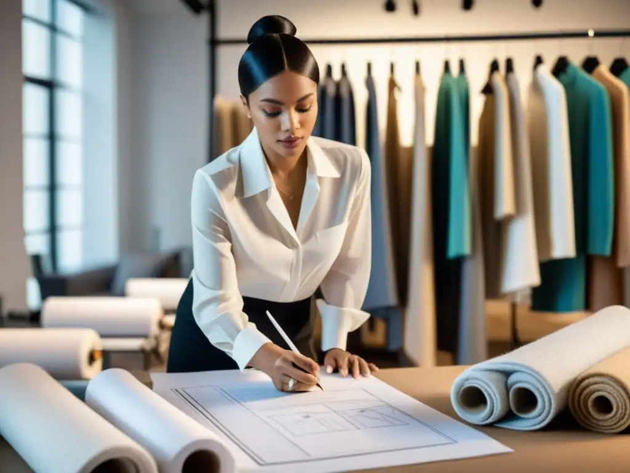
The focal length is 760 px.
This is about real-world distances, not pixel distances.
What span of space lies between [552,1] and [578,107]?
198cm

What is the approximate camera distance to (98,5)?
4699 millimetres

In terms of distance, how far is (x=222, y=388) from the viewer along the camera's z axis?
3.54ft

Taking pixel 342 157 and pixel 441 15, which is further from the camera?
pixel 441 15

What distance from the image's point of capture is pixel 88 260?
16.4 ft

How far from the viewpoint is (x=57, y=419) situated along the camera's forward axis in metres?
0.78

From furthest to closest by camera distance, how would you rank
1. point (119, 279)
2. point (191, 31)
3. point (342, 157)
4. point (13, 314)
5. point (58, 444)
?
point (191, 31) → point (119, 279) → point (13, 314) → point (342, 157) → point (58, 444)

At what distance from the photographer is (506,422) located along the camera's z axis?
0.91 metres

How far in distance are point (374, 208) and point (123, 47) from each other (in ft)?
9.23

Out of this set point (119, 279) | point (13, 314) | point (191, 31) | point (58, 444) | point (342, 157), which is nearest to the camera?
point (58, 444)

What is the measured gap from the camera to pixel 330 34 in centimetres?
454

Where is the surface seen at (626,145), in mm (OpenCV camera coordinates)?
(1173, -344, 2850)

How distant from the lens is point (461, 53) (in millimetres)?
4336

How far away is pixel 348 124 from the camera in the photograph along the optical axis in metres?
3.10

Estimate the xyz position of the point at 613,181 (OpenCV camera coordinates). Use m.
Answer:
(1.14, -0.21, 2.88)

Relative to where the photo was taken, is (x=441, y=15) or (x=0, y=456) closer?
(x=0, y=456)

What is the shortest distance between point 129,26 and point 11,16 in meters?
1.68

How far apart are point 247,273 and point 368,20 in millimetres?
3610

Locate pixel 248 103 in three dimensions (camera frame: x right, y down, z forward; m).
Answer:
(-0.10, -0.19, 1.11)

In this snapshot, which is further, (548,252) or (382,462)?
(548,252)

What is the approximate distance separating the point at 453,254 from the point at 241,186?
1.71m

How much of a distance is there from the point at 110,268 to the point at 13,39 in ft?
4.24

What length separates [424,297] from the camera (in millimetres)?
2930
